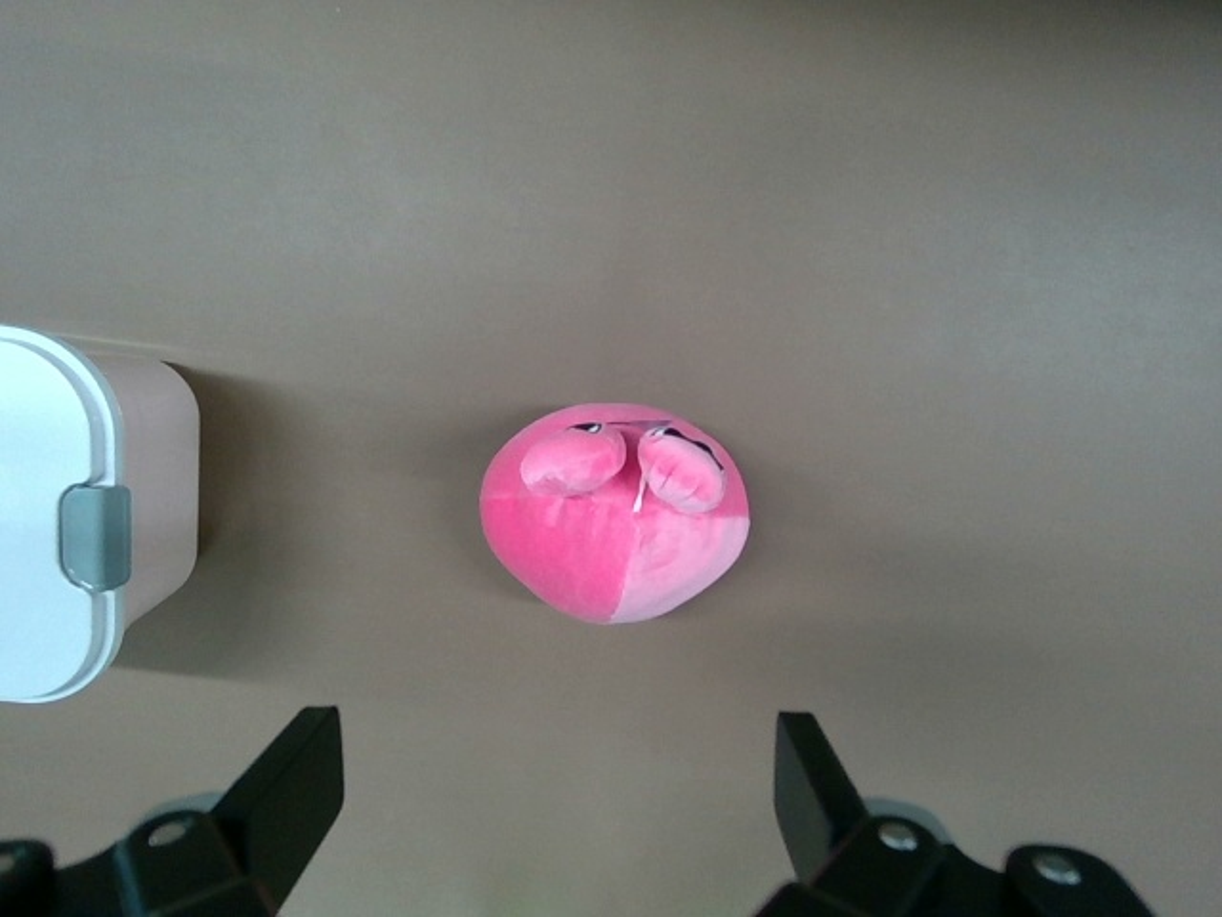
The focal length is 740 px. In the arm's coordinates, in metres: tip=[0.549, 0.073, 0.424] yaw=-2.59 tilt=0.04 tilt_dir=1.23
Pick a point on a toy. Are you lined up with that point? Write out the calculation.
Toy: at (615, 526)
Spot straight below the gripper: (607, 496)
Error right in the image ≈ 0.005 m
Error up in the image ≈ -0.018 m
Image right, in the arm's axes = (cos(yaw), sin(yaw)) = (cos(-2.59), sin(-2.59)) = (-0.852, -0.524)
Image up, in the arm's axes = (-sin(yaw), cos(yaw)) = (0.524, -0.852)
Move = error right * image right + error up * image up = 0.005 * (-0.852, -0.524) + (-0.018) * (0.524, -0.852) = (-0.014, 0.013) m
Goal = tip + move = (0.549, 0.073) + (-0.014, 0.013) = (0.535, 0.086) m
Distance to move = sqrt((-0.014)^2 + 0.013^2) = 0.019 m
Lined up (within 0.02 m)? 0.019 < 0.02, so yes
